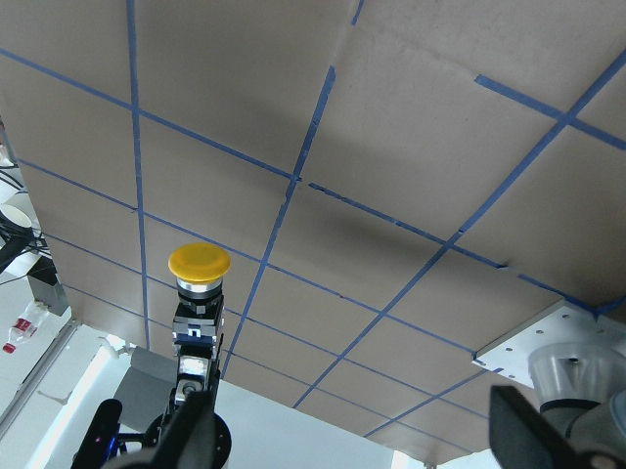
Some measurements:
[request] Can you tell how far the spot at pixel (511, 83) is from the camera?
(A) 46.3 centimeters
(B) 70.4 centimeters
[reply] A
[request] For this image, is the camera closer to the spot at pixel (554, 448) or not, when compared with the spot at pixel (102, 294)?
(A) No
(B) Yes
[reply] B
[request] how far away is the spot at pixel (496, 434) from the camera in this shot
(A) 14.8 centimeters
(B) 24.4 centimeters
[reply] A
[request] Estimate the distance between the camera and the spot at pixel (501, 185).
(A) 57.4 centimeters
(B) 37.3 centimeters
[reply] A
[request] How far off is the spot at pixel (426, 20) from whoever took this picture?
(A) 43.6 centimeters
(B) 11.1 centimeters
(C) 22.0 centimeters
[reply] A
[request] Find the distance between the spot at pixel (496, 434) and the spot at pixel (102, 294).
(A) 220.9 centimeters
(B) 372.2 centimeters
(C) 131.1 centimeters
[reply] C
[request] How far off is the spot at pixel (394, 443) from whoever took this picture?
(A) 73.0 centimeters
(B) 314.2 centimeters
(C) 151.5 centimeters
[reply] C
